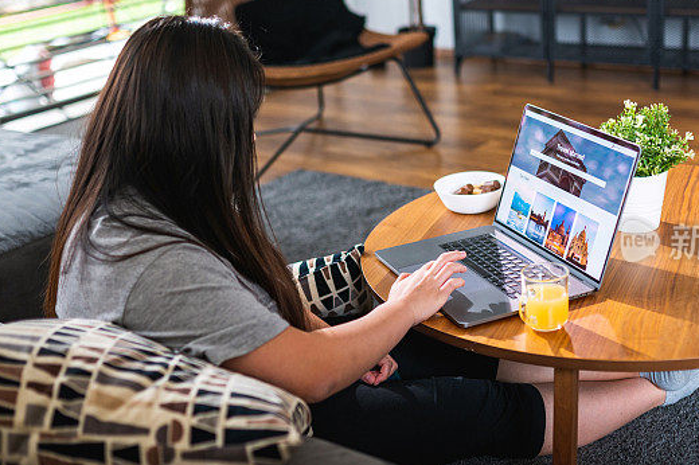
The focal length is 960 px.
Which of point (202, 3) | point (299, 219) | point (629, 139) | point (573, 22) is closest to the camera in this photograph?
point (629, 139)

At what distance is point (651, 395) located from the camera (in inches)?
69.8

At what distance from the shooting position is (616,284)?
163 cm

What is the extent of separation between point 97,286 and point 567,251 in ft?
2.61

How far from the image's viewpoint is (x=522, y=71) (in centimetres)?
505

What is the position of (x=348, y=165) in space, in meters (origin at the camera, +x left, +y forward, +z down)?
(0.00, 3.80, -0.26)

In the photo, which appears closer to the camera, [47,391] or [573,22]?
[47,391]

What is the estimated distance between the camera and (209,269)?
1.24 meters

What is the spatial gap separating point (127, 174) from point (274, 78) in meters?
2.30

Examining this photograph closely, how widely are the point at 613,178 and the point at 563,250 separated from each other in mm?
188

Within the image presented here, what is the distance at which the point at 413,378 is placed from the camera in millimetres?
1731

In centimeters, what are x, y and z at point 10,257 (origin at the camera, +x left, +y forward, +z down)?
(77, 219, 6)

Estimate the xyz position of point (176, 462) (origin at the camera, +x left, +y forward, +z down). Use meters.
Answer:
(0.19, 1.04, 0.25)

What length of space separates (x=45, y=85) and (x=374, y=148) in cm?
152

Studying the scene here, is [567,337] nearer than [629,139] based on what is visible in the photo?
Yes

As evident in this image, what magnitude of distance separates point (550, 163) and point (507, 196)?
17cm

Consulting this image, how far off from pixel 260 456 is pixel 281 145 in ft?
10.4

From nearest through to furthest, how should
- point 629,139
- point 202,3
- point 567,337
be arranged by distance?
point 567,337
point 629,139
point 202,3

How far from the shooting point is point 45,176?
2.54m

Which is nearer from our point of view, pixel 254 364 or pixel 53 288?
pixel 254 364

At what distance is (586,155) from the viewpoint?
1571 millimetres

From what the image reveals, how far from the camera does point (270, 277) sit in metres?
1.41

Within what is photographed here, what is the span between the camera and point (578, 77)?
4.83 m
